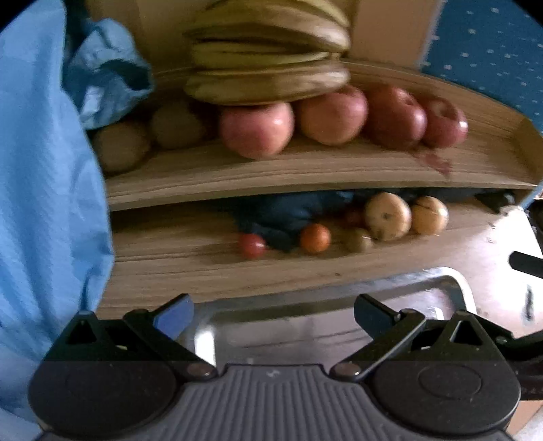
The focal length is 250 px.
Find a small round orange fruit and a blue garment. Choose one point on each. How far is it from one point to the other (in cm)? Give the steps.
Small round orange fruit: at (315, 237), depth ~ 23.7 cm
Blue garment: at (61, 279), depth ~ 14.5 cm
Gap in the image plane ~ 21.2 cm
Depth gap = 23.7 - 14.5 = 9.2 cm
Total distance = sqrt(gap in the image plane**2 + depth gap**2) = sqrt(21.2**2 + 9.2**2) = 23.1 cm
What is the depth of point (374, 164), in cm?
22.7
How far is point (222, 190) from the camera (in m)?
0.207
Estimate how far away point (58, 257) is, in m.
0.142
